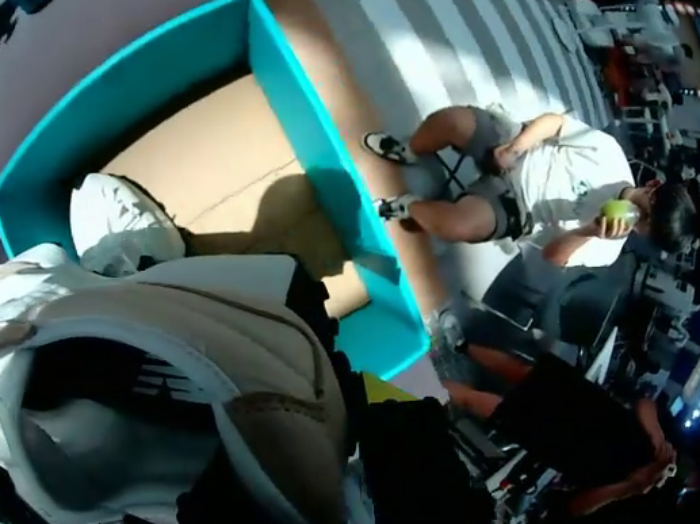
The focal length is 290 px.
Let me know the depth of the spot at pixel x=268, y=157. I need it in m.
0.30
Can you estimate how far the spot at pixel x=183, y=233 is from the spot at pixel x=268, y=157? I need it in m.
0.13
Depth to the spot at pixel x=446, y=347, please. I need it in m.
1.56
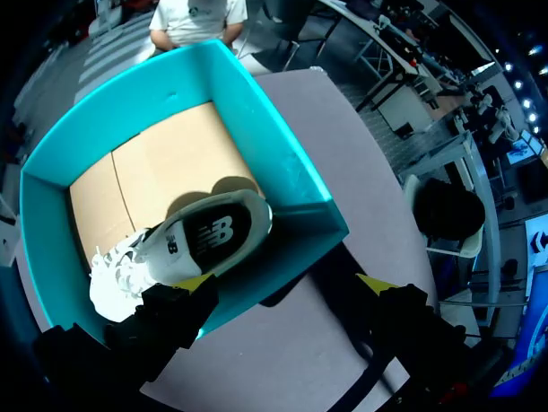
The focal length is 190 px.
Let me know the depth of the spot at pixel x=284, y=342. I need it in m.
0.26
Can you estimate how far the spot at pixel x=163, y=78 is from the teal shoebox @ x=282, y=167? I need it in m.
0.22
Depth to the teal shoebox @ x=282, y=167, please. I need it in m.
0.21
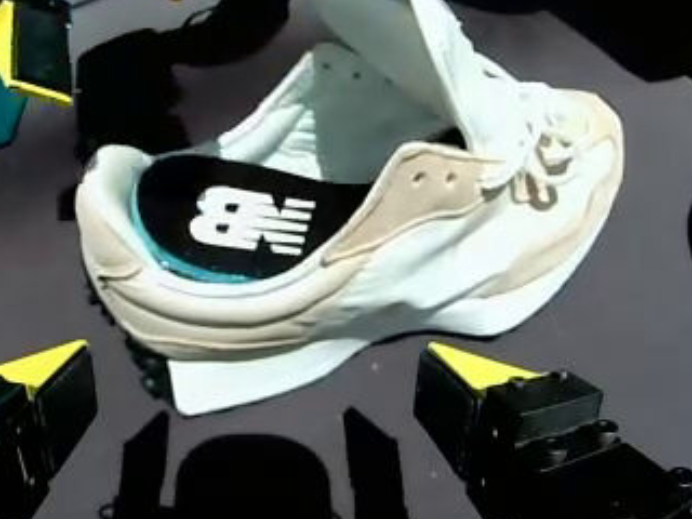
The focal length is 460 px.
Let me know the depth of the black insole @ x=223, y=213. I need it in m.
0.16
Can you estimate how far the black insole @ x=223, y=213 is from the spot at pixel x=472, y=241? I need it in m.
0.10
Depth to the spot at pixel x=386, y=206, please. I need it in m.
0.14
